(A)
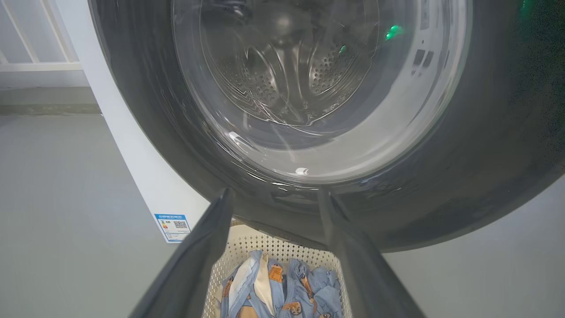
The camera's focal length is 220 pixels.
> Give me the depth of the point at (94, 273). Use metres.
Approximately 0.476 m.
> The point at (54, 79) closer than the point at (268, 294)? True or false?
False.
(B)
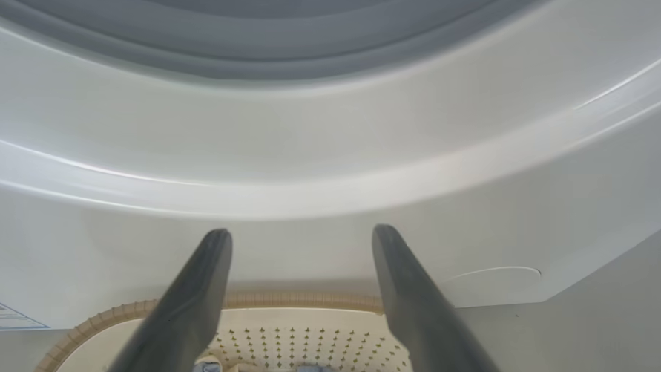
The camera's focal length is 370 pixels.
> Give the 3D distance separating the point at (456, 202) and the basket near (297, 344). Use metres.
Approximately 0.183 m.
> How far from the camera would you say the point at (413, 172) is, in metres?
Approximately 0.204 m.
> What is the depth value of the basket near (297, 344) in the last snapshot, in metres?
Approximately 0.307 m.
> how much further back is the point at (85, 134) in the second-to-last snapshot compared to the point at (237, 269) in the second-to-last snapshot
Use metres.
Approximately 0.494 m.
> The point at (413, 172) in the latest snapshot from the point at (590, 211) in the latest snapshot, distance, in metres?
Approximately 0.128 m.
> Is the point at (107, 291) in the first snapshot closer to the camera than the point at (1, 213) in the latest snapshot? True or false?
False.
